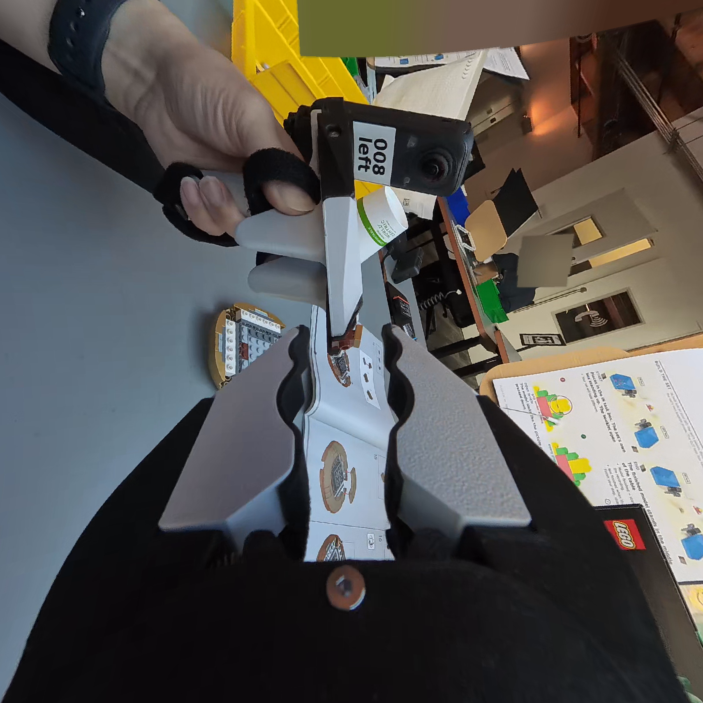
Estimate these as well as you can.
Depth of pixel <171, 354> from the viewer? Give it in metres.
Roughly 0.251 m from the viewpoint.
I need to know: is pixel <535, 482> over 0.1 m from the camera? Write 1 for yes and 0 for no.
0
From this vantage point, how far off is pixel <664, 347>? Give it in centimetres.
It's 218.8 cm away.
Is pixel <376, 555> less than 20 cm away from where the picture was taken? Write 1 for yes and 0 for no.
0
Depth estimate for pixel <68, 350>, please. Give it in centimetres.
Looks like 19.8 cm.
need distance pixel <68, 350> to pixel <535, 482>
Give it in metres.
roughly 0.246 m
